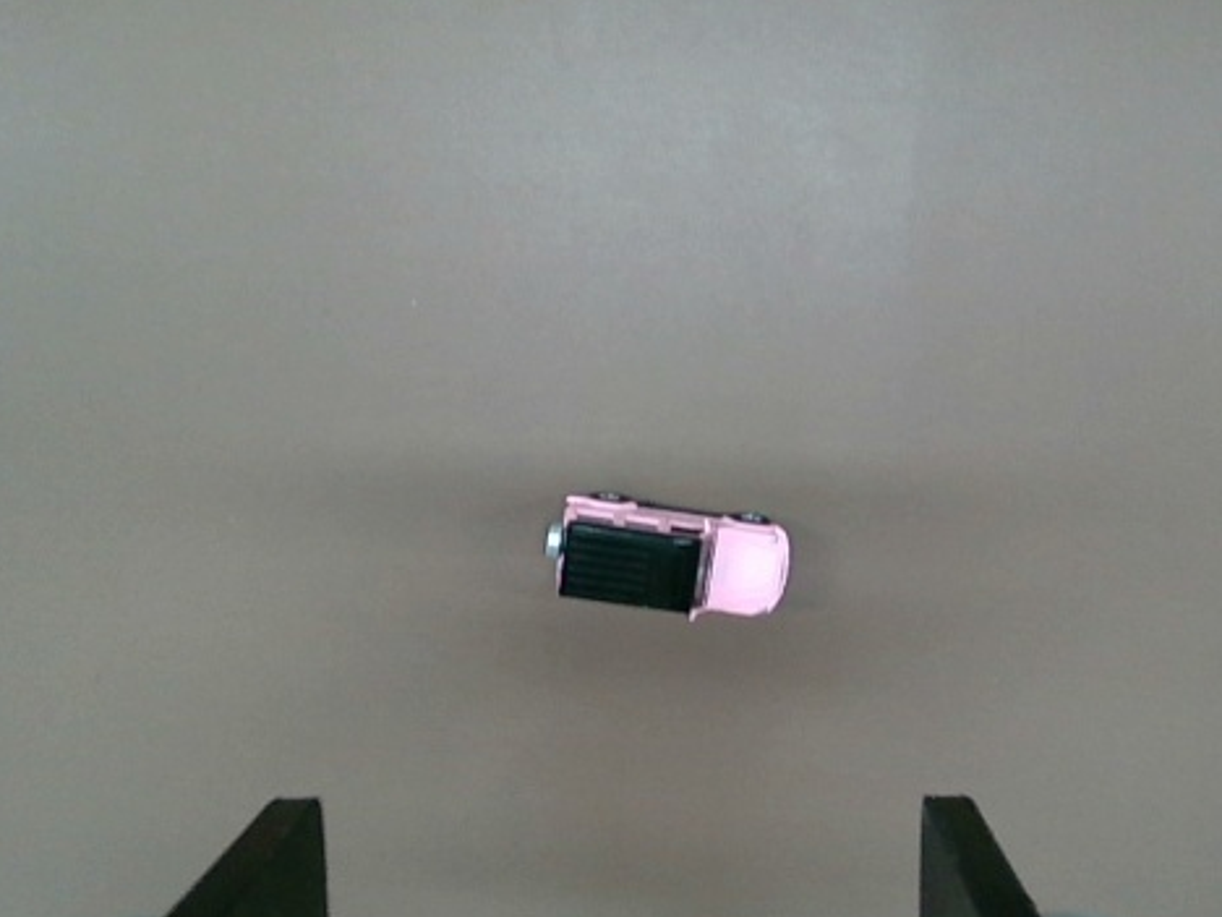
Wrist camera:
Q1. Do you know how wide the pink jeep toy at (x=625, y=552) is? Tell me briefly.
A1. About 2.2 in.

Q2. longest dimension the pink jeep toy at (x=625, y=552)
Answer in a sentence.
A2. That's around 5.1 in.

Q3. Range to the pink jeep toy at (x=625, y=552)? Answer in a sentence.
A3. The camera is 20.9 in from the pink jeep toy at (x=625, y=552).

